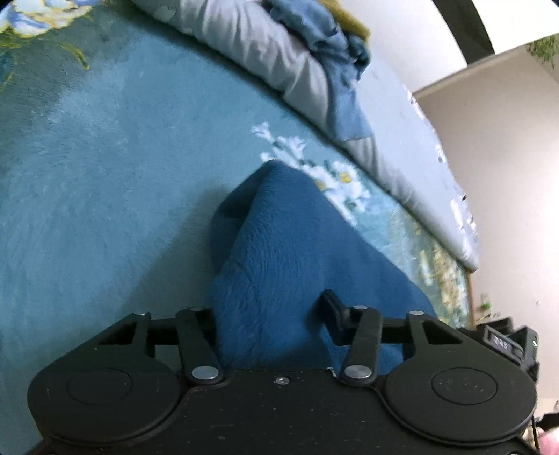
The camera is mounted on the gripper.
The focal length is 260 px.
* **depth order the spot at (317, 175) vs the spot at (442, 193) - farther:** the spot at (442, 193)
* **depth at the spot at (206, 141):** 0.232 m
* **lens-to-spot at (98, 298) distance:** 0.132 m
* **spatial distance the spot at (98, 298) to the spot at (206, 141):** 0.169 m
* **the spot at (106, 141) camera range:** 0.160 m
